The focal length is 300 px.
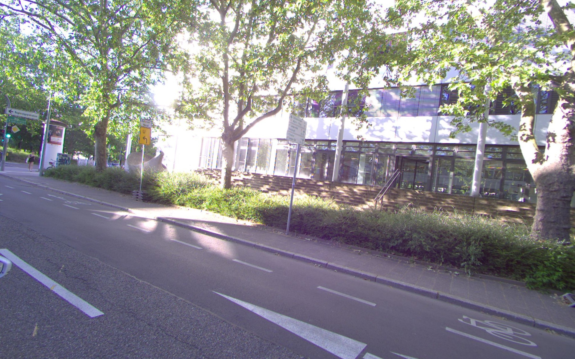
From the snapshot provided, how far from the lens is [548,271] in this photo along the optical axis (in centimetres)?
612

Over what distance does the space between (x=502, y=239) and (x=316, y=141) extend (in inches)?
711

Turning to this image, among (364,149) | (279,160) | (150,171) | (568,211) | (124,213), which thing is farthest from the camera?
(279,160)

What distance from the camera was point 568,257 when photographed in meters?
6.06

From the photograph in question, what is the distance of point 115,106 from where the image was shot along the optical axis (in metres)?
17.7

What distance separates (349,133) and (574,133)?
1601 cm

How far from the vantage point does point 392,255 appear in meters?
7.72

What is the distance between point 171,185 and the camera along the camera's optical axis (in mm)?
12634

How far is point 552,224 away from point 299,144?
6481 millimetres

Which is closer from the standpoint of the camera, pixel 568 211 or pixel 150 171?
pixel 568 211

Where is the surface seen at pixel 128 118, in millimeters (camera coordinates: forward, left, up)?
(18296, 9906, 4111)

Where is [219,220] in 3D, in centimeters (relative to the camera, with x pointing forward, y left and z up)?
(1040, 243, -114)

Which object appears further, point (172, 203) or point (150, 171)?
point (150, 171)

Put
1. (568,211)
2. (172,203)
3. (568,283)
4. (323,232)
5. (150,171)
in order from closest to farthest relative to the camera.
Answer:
(568,283) → (568,211) → (323,232) → (172,203) → (150,171)

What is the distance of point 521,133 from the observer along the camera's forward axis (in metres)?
7.78

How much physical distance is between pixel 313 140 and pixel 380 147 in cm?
630

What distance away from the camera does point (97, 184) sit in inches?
629

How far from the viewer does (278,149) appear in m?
25.9

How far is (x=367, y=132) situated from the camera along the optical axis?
21.4 meters

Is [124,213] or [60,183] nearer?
[124,213]

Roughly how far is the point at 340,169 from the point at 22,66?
21367 mm

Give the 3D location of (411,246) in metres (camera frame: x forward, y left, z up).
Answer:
(7.53, -3.11, -1.46)

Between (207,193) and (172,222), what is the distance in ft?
8.10
